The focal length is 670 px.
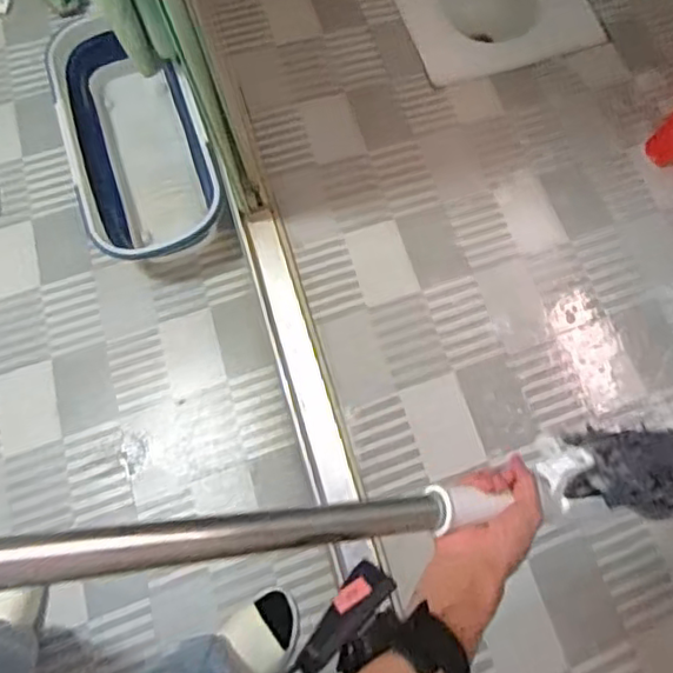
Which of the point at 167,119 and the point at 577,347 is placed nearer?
the point at 577,347

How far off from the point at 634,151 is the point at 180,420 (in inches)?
40.09

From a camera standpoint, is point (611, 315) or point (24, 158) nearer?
point (611, 315)

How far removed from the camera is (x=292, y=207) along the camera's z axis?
124.1 cm

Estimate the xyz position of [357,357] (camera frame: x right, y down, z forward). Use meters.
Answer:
(0.041, 0.024, 1.170)

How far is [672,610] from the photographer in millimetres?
1065

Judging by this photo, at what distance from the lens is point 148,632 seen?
4.071ft

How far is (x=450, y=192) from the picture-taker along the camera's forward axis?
125.2cm

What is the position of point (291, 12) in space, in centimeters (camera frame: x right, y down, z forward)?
(-9.8, -69.2, 134.4)

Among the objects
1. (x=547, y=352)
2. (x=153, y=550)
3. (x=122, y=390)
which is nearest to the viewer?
(x=153, y=550)

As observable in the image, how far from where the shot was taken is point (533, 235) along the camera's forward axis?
1225 millimetres

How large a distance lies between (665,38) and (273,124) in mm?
927

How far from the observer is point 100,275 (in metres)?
1.390

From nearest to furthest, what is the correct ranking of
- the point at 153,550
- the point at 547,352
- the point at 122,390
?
the point at 153,550
the point at 547,352
the point at 122,390

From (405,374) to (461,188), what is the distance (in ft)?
1.223

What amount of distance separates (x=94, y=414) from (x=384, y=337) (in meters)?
0.555

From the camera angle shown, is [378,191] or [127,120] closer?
[378,191]

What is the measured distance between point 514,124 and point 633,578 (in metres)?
0.824

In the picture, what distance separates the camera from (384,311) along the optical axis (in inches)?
46.88

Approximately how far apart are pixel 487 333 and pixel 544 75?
58.2cm

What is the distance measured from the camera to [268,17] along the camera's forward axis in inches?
52.54

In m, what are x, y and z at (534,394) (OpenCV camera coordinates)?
(0.344, 0.091, 1.164)

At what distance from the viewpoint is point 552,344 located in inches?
46.15
